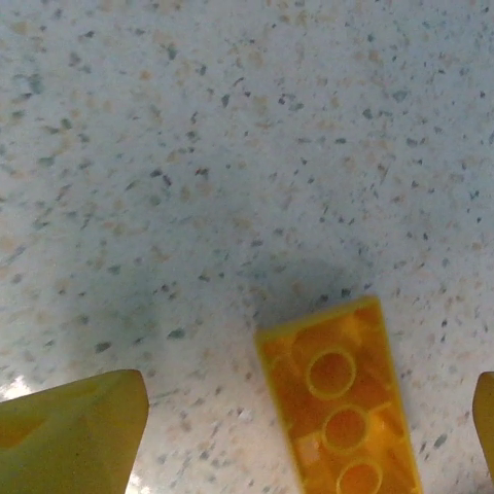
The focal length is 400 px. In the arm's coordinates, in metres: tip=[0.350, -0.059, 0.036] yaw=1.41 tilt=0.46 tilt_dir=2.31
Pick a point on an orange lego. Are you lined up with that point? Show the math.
Orange lego: pixel (326, 360)
Going straight down, the gripper lands at: (298, 378)
Gap right in the image ≈ 0.007 m
Gap up in the image ≈ 0.004 m
Image right, in the arm's axes = (cos(yaw), sin(yaw)) = (cos(1.41), sin(1.41)) = (0.160, 0.987)
Image up, in the arm's axes = (-sin(yaw), cos(yaw)) = (-0.987, 0.160)
Move = gap right × image right + gap up × image up = 0.007 × (0.160, 0.987) + 0.004 × (-0.987, 0.160) = (-0.003, 0.008) m
New position = tip + move = (0.350, -0.059) + (-0.003, 0.008) = (0.347, -0.051) m
Length of the move = √((-0.003)² + 0.008²) = 0.009 m
Lined up (within 0.02 m)? 0.009 < 0.02, so yes
